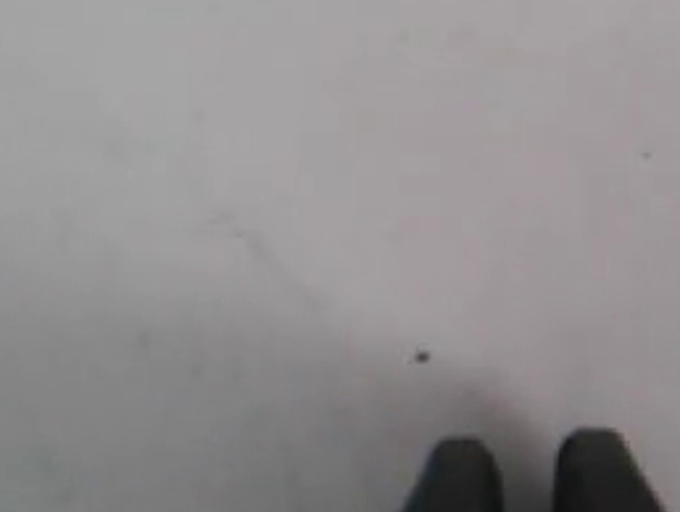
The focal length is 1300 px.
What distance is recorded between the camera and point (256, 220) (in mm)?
140

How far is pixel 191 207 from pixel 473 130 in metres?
0.032

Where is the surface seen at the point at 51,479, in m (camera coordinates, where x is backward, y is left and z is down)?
(-0.149, 0.031, 0.024)

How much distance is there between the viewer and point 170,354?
0.475ft

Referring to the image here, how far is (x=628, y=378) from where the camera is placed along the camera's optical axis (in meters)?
0.130

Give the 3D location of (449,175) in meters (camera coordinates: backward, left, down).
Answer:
(-0.134, -0.011, -0.008)

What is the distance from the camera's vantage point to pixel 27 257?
14.8 cm

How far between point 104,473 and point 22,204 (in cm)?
3.1

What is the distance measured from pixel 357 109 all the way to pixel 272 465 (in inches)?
1.54

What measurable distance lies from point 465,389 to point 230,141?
0.119 feet

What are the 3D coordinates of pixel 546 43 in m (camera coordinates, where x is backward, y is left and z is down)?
(-0.129, -0.021, -0.021)

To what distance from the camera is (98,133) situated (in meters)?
0.145

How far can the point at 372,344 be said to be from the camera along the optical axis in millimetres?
138

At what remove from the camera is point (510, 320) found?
0.133 metres

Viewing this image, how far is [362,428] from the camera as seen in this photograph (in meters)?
0.139

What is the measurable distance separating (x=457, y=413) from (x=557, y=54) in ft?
0.126

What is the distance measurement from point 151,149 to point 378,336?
0.032 meters

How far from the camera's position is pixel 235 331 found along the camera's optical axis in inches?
5.60
